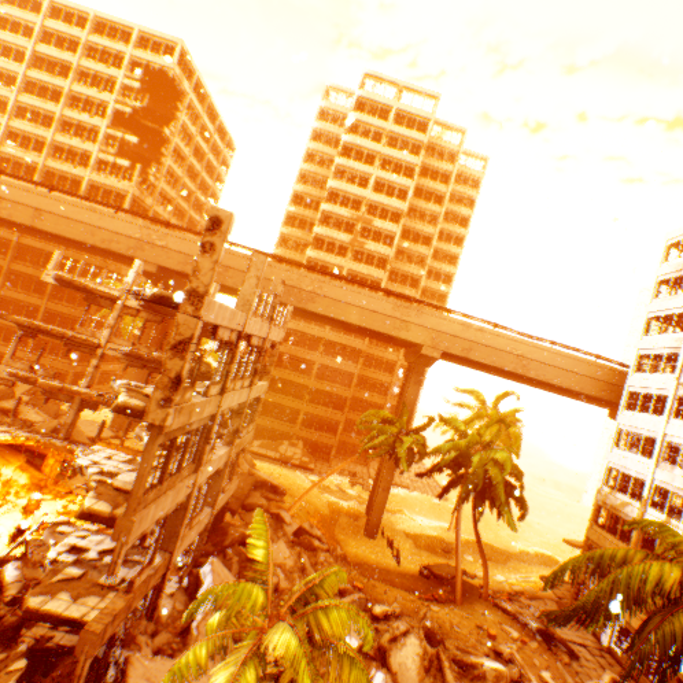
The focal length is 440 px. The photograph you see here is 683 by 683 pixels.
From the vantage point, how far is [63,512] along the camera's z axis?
78.5 feet

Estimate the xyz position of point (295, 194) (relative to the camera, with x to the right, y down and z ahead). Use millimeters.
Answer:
(-5861, -19624, 59566)

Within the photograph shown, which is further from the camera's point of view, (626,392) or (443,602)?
(626,392)

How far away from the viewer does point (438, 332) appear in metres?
35.8

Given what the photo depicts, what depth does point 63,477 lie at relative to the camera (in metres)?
27.9

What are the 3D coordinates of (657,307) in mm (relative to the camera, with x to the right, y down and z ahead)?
(24123, -2564, 31484)

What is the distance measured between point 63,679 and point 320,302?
27.1 meters

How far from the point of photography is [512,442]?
138 feet

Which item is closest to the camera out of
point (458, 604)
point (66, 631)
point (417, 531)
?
point (66, 631)

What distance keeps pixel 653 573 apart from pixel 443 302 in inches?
2271

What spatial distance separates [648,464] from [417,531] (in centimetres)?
2078

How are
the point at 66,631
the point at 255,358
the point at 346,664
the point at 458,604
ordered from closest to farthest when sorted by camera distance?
the point at 346,664
the point at 66,631
the point at 255,358
the point at 458,604

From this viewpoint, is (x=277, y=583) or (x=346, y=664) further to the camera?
(x=277, y=583)

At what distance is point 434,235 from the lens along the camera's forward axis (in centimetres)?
5897

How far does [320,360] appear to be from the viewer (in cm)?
5323

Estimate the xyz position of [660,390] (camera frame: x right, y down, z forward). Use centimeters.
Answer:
(2238, 341, 2886)

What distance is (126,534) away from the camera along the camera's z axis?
12.0 meters

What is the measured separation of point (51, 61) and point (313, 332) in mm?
42116

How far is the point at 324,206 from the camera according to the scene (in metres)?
54.0

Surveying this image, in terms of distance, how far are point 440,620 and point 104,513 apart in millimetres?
19598

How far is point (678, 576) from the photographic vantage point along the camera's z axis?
10.0 metres

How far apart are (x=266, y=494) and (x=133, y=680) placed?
64.0 ft
